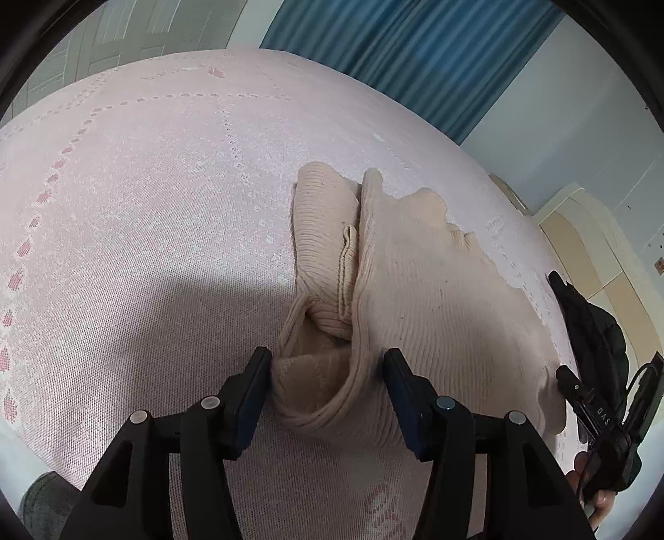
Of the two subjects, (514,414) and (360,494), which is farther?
(360,494)

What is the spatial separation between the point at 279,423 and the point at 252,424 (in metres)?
0.04

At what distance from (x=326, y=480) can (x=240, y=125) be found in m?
0.34

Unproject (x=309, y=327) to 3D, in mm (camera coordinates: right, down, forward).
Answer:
(-9, 22, 142)

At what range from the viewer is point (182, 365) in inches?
4.09

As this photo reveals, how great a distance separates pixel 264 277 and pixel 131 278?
8.1cm

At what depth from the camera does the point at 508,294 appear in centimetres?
29.9

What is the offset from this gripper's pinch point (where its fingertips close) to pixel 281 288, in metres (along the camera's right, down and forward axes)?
(-0.027, -0.035, 0.024)

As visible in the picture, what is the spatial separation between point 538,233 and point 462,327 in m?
1.67

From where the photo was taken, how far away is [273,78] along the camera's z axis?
45.4cm

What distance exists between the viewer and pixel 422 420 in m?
0.07

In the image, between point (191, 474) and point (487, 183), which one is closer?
point (191, 474)

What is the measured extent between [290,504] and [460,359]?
6.12 inches

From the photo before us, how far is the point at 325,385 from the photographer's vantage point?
0.12 m

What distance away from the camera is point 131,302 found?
0.346 feet

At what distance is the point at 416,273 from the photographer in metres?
0.20

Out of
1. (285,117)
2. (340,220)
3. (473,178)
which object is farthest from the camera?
(473,178)

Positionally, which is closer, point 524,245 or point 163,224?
point 163,224

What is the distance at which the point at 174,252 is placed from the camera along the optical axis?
0.436 ft

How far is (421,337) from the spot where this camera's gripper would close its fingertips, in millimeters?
75

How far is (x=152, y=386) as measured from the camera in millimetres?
91

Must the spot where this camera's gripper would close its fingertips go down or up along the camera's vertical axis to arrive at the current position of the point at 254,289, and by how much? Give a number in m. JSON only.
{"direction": "up", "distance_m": 0.034}

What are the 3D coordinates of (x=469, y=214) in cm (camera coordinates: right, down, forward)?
(28.5, -14.6, 44.2)

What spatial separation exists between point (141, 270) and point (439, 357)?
7.83 inches

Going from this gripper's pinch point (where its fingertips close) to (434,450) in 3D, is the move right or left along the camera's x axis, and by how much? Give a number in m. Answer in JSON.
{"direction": "right", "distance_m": 0.033}

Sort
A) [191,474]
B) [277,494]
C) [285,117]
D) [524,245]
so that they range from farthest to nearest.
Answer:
[524,245]
[285,117]
[277,494]
[191,474]

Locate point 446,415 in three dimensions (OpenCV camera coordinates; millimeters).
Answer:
(37, 40, 67)
